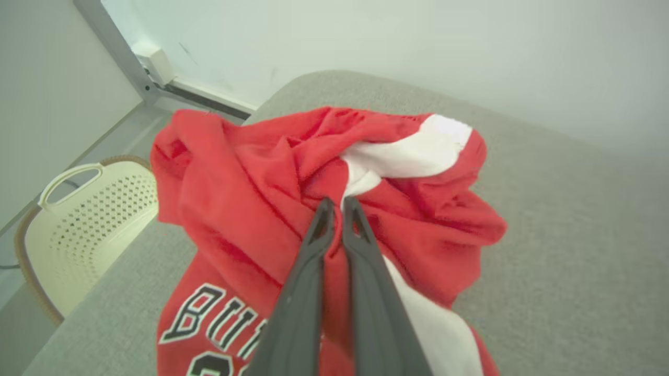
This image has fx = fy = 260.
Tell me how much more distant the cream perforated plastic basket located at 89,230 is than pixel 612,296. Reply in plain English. Something like 14.5 inches.
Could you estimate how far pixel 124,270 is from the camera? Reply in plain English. The camera is 7.2 inches from pixel 124,270.
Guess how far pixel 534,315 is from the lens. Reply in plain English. 5.9 inches.
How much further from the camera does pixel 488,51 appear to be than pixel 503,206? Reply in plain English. The gap is 5.5 inches.
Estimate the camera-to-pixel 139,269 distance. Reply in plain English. Depth: 7.1 inches.
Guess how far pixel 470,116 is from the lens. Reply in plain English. Somewhere near 10.7 inches.
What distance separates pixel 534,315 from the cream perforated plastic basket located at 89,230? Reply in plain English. My estimate is 29.5 inches.
